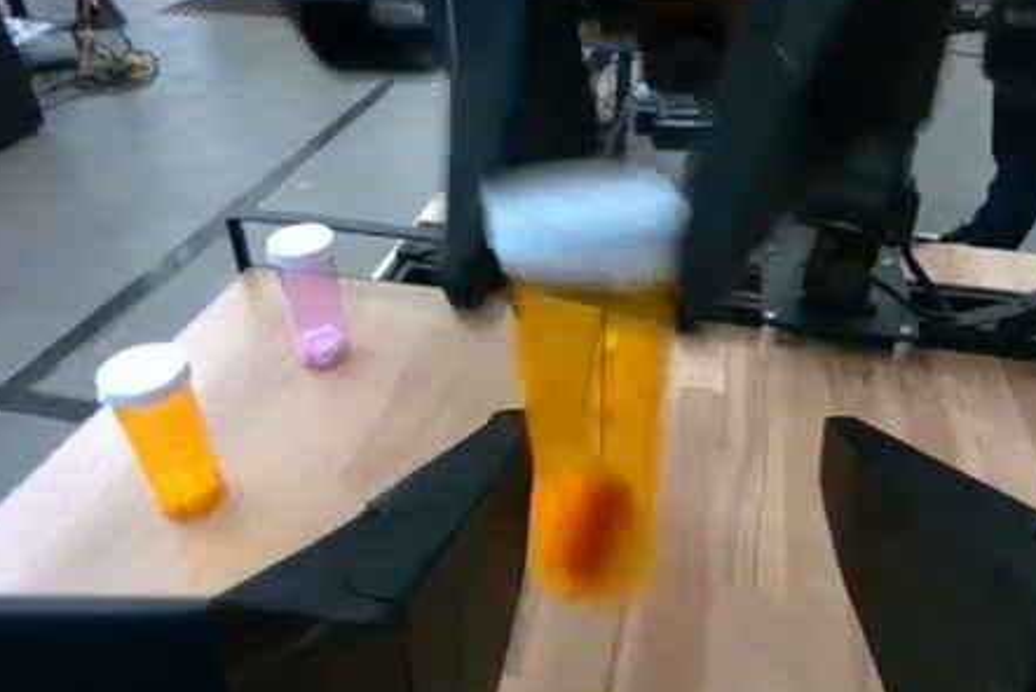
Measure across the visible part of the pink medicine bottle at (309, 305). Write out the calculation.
Real span ≈ 6.4 cm
Edges: (297, 227), (319, 368)
Span in the image = sqrt((319 - 297)^2 + (368 - 227)^2) = 143 px
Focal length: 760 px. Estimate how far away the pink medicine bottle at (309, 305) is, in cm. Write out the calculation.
Distance from the camera = focal length * real span / span in the image = 760 * 6.4 / 143 = 34.0 cm
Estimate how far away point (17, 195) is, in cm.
247.5
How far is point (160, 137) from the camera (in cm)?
287.7
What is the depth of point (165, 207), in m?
2.44
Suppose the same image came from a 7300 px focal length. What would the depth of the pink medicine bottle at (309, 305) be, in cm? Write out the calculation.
Distance from the camera = focal length * real span / span in the image = 7300 * 6.4 / 143 = 326.7 cm
